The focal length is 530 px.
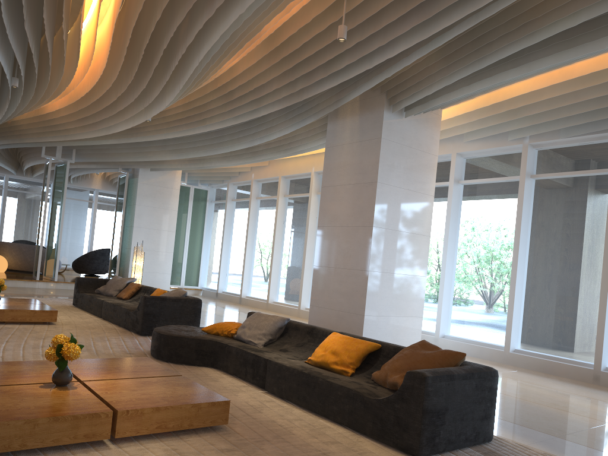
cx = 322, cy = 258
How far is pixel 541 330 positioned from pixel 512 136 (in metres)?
3.11

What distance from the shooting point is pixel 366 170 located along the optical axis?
24.8 feet

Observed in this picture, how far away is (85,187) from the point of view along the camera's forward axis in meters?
21.0

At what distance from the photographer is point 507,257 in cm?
866

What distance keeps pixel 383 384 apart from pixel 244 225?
11543mm

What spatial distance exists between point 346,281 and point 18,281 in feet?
32.4

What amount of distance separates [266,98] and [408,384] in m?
5.56

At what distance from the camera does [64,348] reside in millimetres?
3593

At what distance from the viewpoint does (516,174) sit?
866cm

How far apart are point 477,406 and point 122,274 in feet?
43.5

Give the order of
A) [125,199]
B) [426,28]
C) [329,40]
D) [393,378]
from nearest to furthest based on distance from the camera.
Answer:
[393,378]
[426,28]
[329,40]
[125,199]

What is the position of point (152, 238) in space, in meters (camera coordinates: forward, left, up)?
(15.16, 4.89, 0.56)

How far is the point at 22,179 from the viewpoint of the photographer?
1976cm

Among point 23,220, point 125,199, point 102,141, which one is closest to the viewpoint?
point 102,141

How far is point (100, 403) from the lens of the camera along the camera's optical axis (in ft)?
11.0

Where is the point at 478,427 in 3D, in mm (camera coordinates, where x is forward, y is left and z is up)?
(3884, -1151, -1245)

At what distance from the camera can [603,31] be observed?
4841 mm

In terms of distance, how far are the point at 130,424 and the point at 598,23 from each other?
516 cm

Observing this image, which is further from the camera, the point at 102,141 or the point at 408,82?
the point at 102,141

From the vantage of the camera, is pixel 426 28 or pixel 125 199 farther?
pixel 125 199

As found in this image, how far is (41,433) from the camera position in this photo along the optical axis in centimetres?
298

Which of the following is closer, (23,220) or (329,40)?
(329,40)

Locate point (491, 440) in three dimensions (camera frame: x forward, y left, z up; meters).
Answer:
(4.02, -1.29, -1.39)
